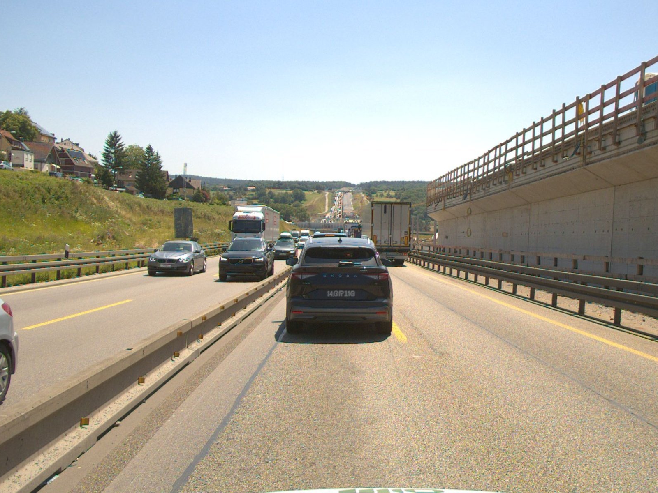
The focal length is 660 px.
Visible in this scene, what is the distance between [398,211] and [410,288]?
20.5 meters

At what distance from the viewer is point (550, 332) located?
11948 mm

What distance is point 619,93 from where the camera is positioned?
773 inches

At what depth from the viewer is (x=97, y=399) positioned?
17.3 ft

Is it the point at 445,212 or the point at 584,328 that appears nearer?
the point at 584,328

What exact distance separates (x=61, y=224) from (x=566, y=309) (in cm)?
5783

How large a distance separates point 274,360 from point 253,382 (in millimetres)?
1548

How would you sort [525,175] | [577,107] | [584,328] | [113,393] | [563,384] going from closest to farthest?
[113,393] → [563,384] → [584,328] → [577,107] → [525,175]

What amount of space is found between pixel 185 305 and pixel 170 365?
8.78 m

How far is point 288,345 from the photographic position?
33.5ft

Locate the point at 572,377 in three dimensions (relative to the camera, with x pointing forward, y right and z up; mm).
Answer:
(7753, 2877, -1484)

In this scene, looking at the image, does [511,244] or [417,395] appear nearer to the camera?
[417,395]

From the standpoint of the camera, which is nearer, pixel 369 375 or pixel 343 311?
pixel 369 375

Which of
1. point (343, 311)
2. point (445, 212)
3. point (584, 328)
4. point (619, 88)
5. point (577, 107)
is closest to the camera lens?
point (343, 311)

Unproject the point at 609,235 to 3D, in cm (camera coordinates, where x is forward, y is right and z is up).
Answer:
(2305, 989, 37)

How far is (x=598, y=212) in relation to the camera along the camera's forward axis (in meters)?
24.1

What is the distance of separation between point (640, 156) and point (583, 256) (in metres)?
3.84

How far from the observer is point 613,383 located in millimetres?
7313

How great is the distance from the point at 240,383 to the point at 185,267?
22563 millimetres

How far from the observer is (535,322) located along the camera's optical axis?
524 inches

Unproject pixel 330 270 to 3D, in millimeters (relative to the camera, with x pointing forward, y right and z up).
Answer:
(10408, 33, -363)

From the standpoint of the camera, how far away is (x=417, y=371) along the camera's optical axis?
320 inches

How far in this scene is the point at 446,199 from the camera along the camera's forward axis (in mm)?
51696
